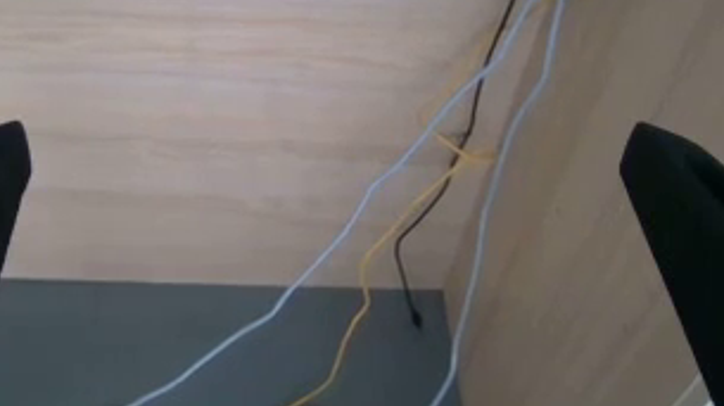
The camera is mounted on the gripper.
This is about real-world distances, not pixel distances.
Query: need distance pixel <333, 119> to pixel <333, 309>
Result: 34.9 cm.
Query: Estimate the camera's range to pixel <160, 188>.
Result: 108.9 cm.
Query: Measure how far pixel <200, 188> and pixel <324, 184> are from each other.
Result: 17.2 cm.
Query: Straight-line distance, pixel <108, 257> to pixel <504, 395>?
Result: 60.4 cm.
